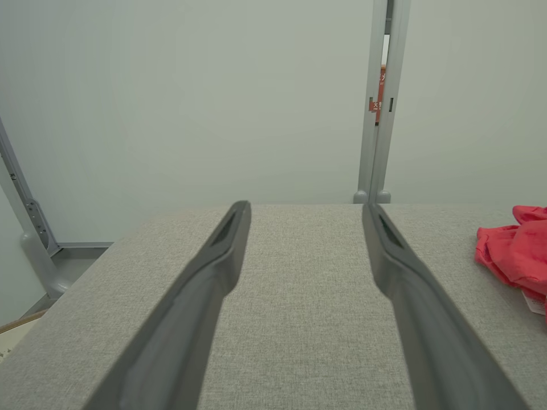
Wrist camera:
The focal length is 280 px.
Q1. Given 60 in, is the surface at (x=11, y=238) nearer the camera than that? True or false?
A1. True

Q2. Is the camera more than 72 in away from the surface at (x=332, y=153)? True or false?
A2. False

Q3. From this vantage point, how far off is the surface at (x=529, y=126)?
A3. 26.3 in

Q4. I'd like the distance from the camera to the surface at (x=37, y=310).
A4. 27.2 in

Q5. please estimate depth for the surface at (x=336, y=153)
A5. 29.3 in

